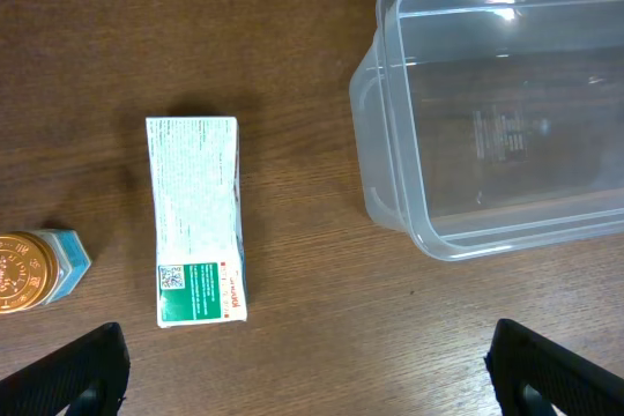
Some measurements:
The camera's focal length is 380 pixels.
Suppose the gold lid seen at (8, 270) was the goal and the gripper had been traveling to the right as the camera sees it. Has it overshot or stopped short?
overshot
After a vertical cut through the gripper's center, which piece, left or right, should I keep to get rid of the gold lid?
right
